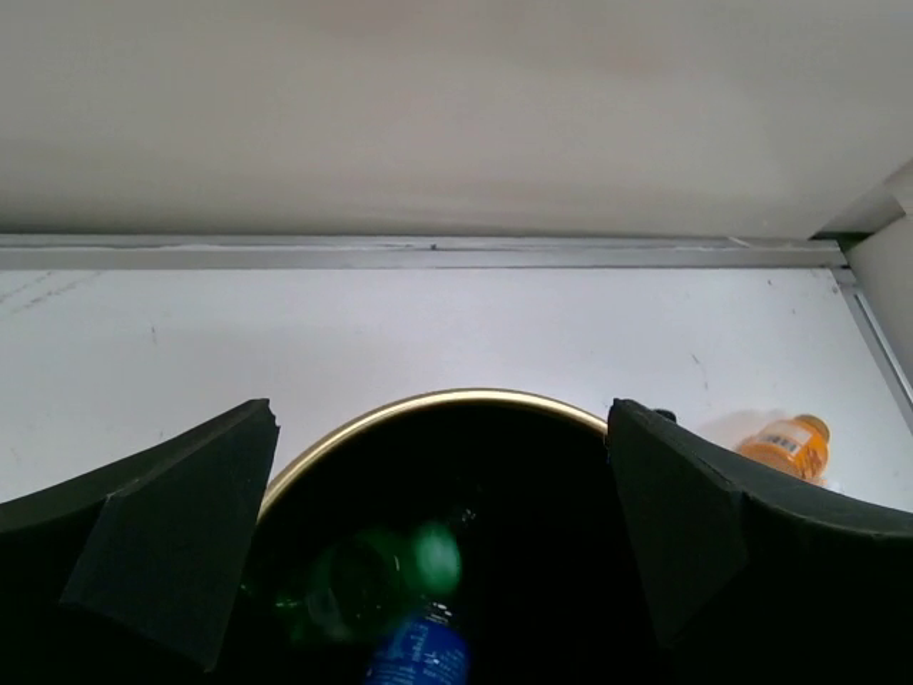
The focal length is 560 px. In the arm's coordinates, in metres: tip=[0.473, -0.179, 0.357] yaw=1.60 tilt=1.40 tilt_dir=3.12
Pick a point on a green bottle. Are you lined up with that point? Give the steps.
Green bottle: at (363, 585)
Going straight down, the gripper lands at: (361, 548)
Offset right in the picture ≈ 0.003 m
Offset up in the picture ≈ -0.021 m
Picture right, in the arm's axes = (cos(yaw), sin(yaw)) = (cos(1.60), sin(1.60)) = (-0.029, 1.000)
Picture up, in the arm's axes = (-sin(yaw), cos(yaw)) = (-1.000, -0.029)
Move = offset right × picture right + offset up × picture up = 0.003 × (-0.029, 1.000) + (-0.021) × (-1.000, -0.029) = (0.021, 0.004) m
Target = tip + move = (0.473, -0.179) + (0.021, 0.004) = (0.494, -0.175) m
Length of the move = √(0.021² + 0.004²) = 0.021 m
Lined up (within 0.02 m)? 0.021 ≥ 0.02, so no
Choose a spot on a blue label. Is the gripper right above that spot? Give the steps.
Blue label: at (422, 655)
Going straight down, the gripper lands at: (361, 548)
Offset right in the picture ≈ 0.039 m
Offset up in the picture ≈ -0.059 m
Picture right, in the arm's axes = (cos(yaw), sin(yaw)) = (cos(1.60), sin(1.60)) = (-0.029, 1.000)
Picture up, in the arm's axes = (-sin(yaw), cos(yaw)) = (-1.000, -0.029)
Move = offset right × picture right + offset up × picture up = 0.039 × (-0.029, 1.000) + (-0.059) × (-1.000, -0.029) = (0.058, 0.041) m
Target = tip + move = (0.473, -0.179) + (0.058, 0.041) = (0.531, -0.138) m
Length of the move = √(0.058² + 0.041²) = 0.071 m
Lined up (within 0.02 m)? 0.071 ≥ 0.02, so no
